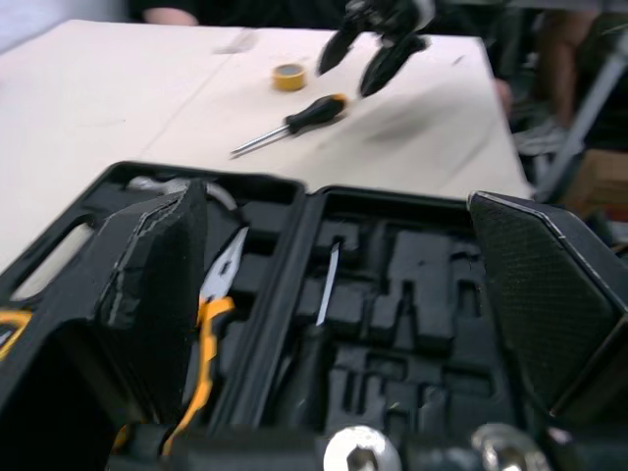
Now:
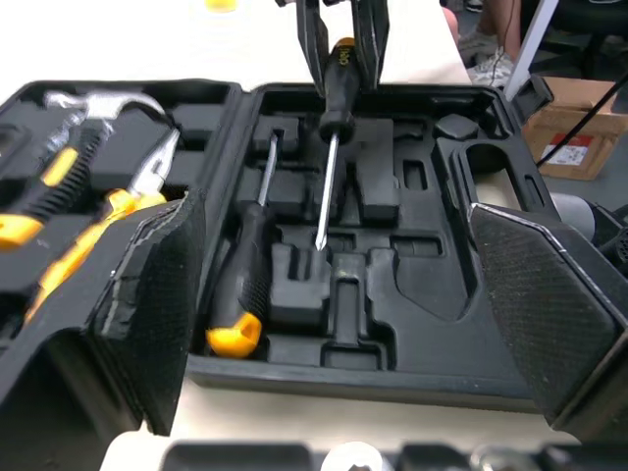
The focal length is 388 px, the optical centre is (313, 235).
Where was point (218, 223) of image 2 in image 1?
[280, 336]
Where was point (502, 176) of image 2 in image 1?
hidden
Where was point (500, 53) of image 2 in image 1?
[552, 121]
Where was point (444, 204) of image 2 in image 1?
[496, 335]
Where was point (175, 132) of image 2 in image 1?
[243, 231]
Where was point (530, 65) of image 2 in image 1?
[586, 135]
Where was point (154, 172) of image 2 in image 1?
[222, 274]
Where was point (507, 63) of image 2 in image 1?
[559, 131]
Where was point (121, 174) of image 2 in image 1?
hidden
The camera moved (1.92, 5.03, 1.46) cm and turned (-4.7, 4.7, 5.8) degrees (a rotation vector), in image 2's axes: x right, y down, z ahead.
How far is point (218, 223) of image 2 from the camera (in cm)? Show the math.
Match in image 1: (280, 336)
Lens distortion: small
With the camera's turn undone = (280, 336) rotated by (4.7, -4.7, -5.8) degrees = (257, 308)
Shift in y = 308 − 223 = 85 px
Pixels from centre = 308 − 235 = 73 px
Depth = (focal length × move down − pixels from centre × move ahead) ÷ shift = (388 × 5.03 − 73 × 1.46) ÷ 85 = (1951.64 − 106.58) ÷ 85 = 1845.06 ÷ 85 = 21.7 cm
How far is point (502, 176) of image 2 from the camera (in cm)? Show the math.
Match in image 1: hidden, so can't triangulate
Estimated depth ≈ 24.9 cm
